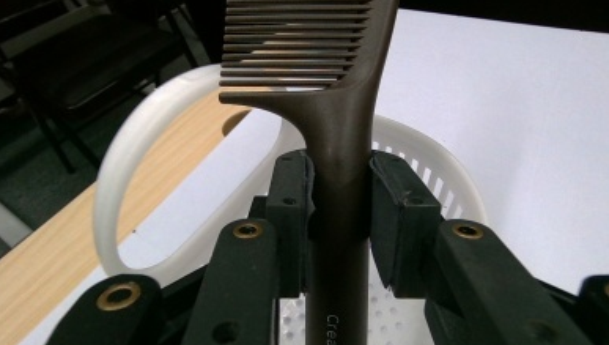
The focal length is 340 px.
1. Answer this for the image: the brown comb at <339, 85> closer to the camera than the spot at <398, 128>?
yes
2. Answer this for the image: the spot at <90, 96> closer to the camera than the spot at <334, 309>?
no
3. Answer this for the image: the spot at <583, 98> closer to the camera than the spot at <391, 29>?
no
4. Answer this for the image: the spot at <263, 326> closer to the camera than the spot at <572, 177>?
yes
